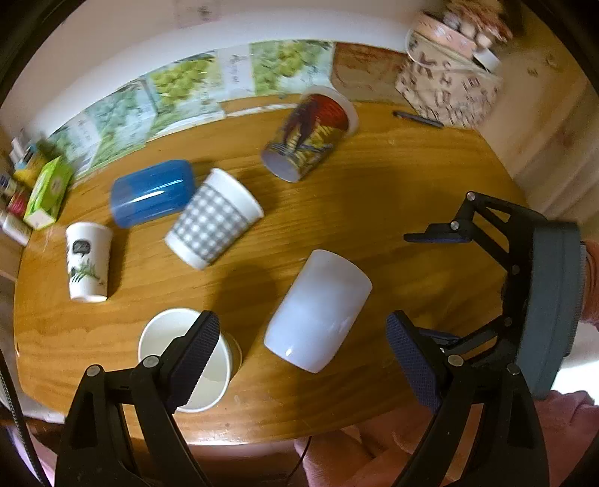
Work out how far the spot at pixel x=283, y=241 is from the camera's viewpoint. Answer in a sentence.

It's about 247 mm away.

Find the distance between the pen at x=417, y=118 and the camera. Answer in a sentence.

It's roughly 340 mm from the lens.

Give the 3D distance separating the plain white cup at x=318, y=311 and the picture-printed cup at x=307, y=137. Tell me briefly.

Straight line: 181 mm.

Depth estimate for the blue cup at x=154, y=197, please. Tell me briefly.

213 mm from the camera.

Report the depth value at the plain white cup at x=318, y=311. Tell me briefly.

About 158 mm from the camera.

